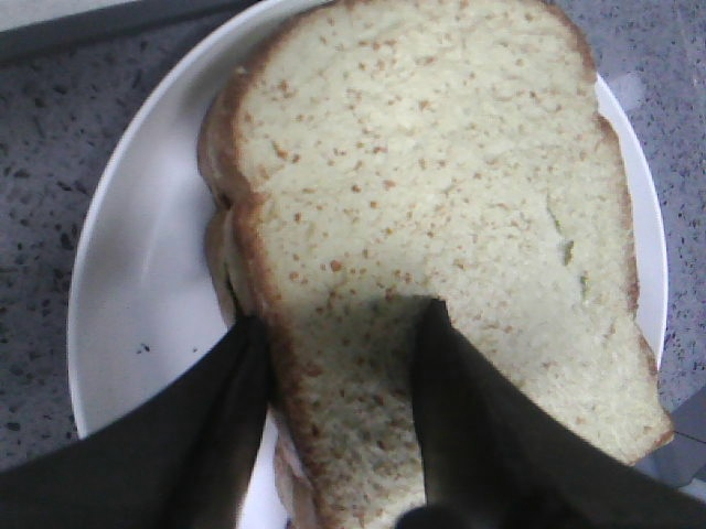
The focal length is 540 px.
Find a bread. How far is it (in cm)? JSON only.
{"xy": [441, 189], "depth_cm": 12.5}
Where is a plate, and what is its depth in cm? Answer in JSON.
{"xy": [132, 252], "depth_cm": 12.5}
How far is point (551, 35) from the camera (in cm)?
13.4
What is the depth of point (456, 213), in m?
0.127
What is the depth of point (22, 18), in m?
0.119
